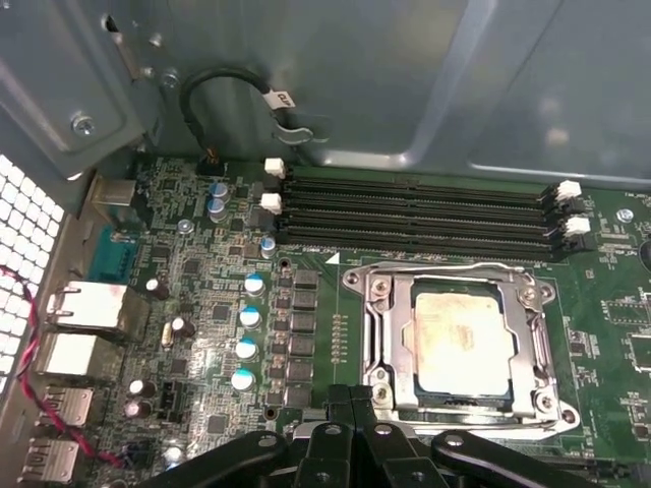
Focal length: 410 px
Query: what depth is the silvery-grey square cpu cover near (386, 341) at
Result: ~175 mm
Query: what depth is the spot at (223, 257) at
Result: ~191 mm
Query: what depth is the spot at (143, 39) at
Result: ~146 mm
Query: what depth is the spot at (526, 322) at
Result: ~180 mm
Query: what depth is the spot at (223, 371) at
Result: ~170 mm
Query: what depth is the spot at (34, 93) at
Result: ~118 mm
